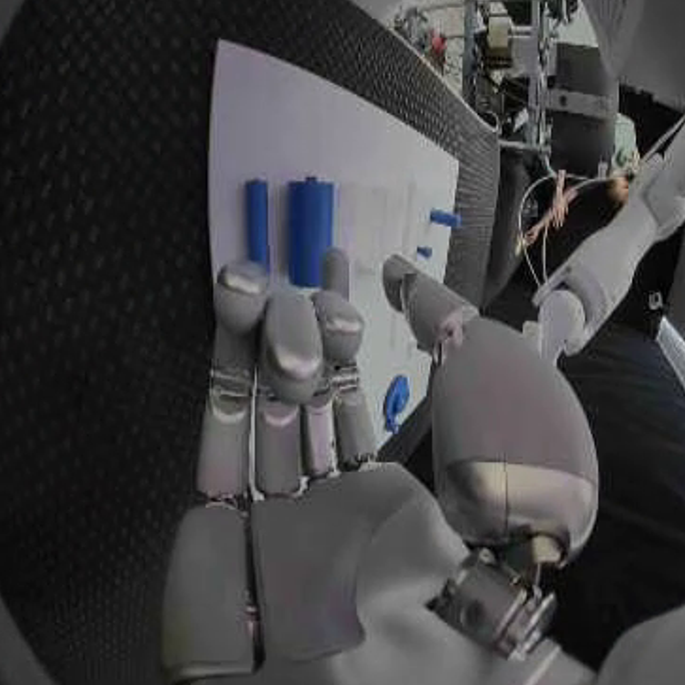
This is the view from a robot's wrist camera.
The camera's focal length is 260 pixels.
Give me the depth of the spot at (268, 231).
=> 0.168 m.
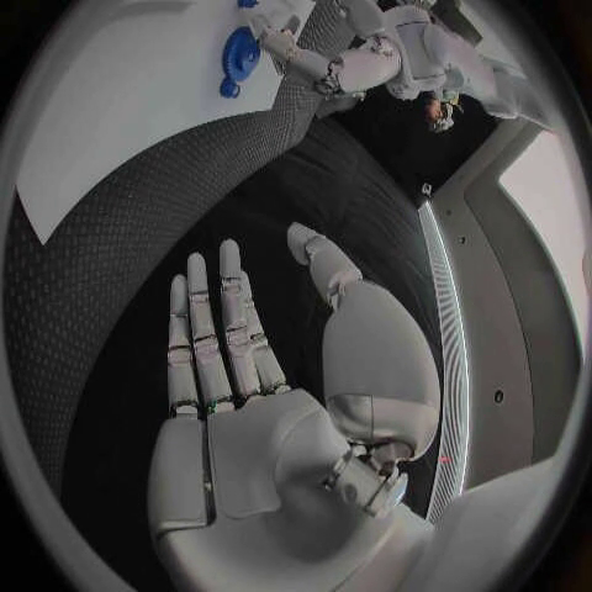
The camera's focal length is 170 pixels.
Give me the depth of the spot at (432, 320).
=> 1.229 m.
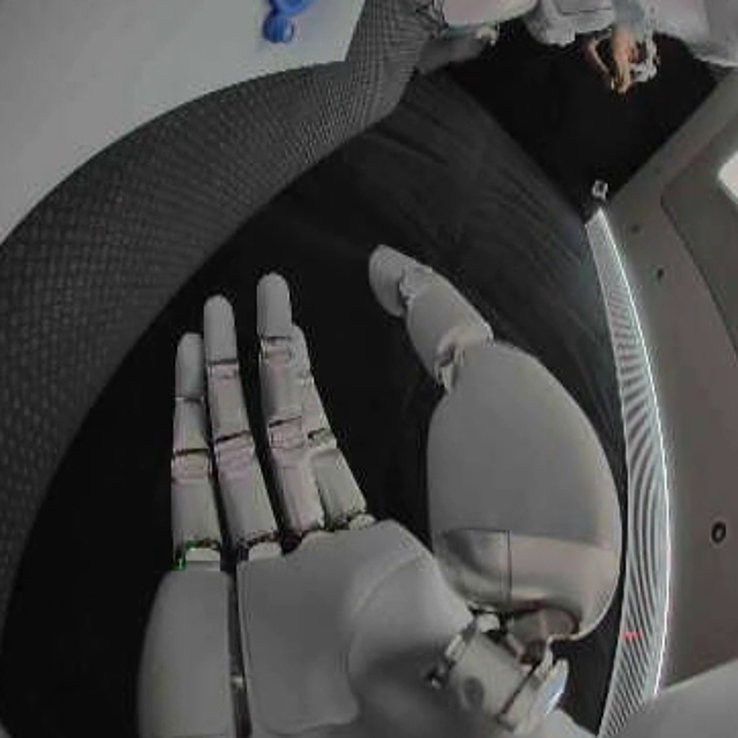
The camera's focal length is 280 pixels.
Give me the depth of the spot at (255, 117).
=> 0.208 m.
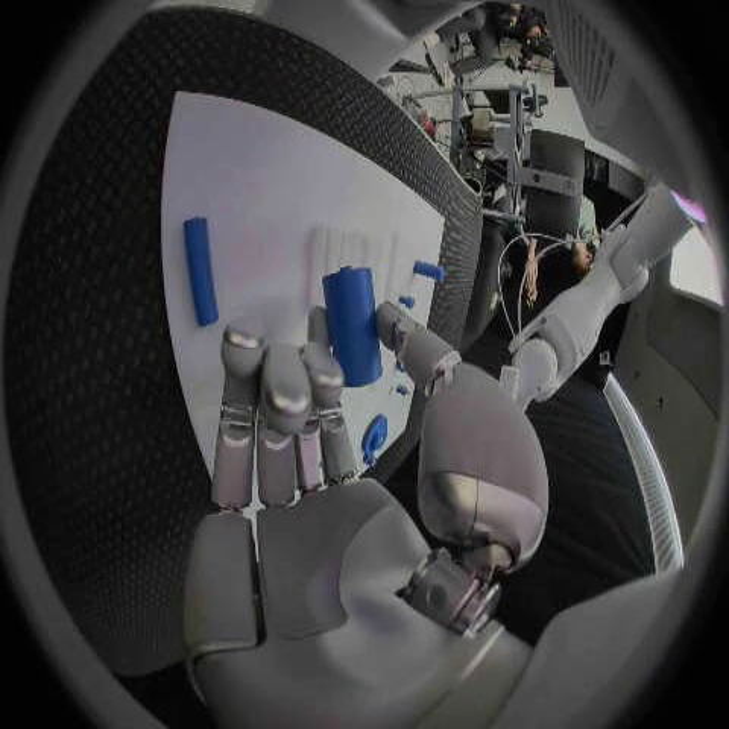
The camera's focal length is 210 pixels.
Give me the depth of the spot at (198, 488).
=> 0.136 m.
